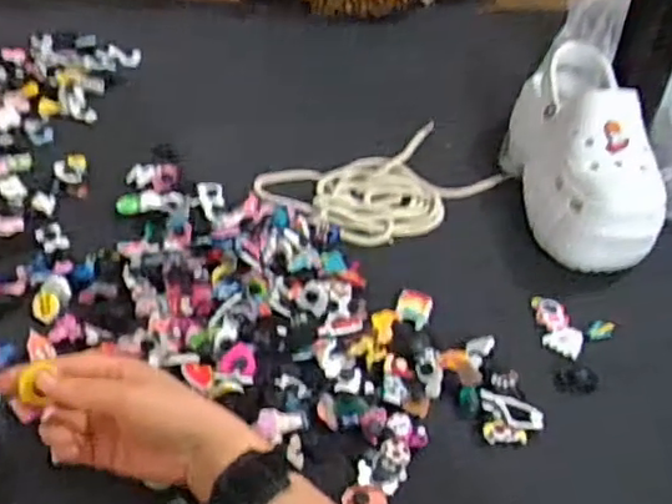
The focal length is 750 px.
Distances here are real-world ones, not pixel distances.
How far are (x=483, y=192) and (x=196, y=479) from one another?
0.402 meters

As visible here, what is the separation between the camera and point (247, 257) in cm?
64.3

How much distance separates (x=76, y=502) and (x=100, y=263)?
8.69 inches

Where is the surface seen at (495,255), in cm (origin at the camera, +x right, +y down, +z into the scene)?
(15.0, 0.3, 70.1)

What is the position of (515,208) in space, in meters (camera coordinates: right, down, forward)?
(0.173, -0.042, 0.721)

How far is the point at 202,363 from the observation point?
0.582 m

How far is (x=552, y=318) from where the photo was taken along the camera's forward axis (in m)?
0.619

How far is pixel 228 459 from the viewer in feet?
1.547

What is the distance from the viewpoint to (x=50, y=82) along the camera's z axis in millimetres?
851

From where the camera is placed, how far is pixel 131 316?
0.615m

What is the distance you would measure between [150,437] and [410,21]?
732 mm

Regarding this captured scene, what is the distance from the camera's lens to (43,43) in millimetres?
922

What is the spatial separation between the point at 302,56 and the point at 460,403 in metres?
0.642

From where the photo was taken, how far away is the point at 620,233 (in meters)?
0.648

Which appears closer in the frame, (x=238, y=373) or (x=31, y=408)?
(x=31, y=408)

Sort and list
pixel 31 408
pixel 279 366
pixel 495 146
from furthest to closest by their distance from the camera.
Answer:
pixel 495 146
pixel 279 366
pixel 31 408

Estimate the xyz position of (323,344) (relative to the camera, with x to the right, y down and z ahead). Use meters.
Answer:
(-0.010, 0.072, 0.582)

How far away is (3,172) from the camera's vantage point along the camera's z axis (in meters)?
0.739

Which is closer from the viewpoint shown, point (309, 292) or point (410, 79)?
point (309, 292)

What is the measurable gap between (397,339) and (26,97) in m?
0.510

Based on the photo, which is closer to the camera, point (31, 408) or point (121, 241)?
point (31, 408)

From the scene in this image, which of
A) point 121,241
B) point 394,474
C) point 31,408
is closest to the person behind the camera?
point 31,408

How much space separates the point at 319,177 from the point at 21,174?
11.35 inches
